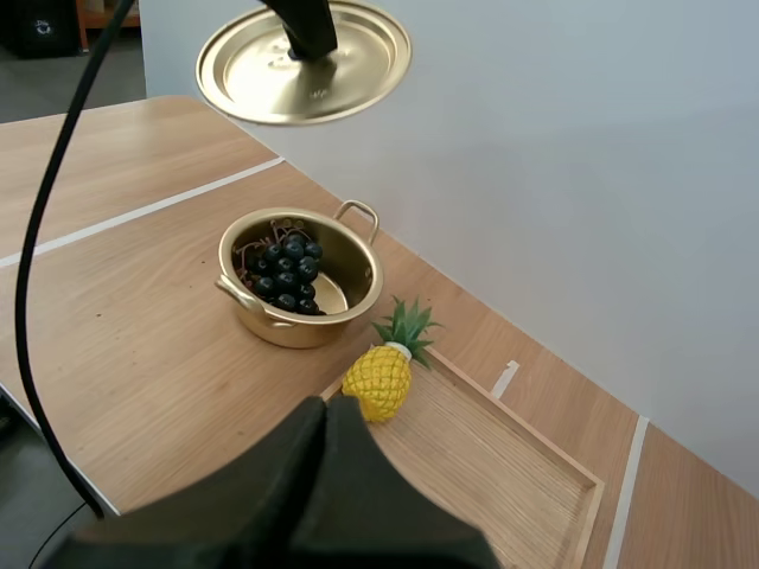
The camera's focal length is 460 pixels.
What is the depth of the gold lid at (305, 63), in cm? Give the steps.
True size ≈ 16.5 cm
Endpoints: (197, 74), (410, 53)
Apparent size = √((410 - 197)² + (74 - 53)²) = 214 px
Distance = focal length × true size / apparent size = 460 × 16.5 / 214 = 35.5 cm
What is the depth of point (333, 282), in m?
0.54
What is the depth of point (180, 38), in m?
0.70
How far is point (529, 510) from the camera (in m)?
0.42
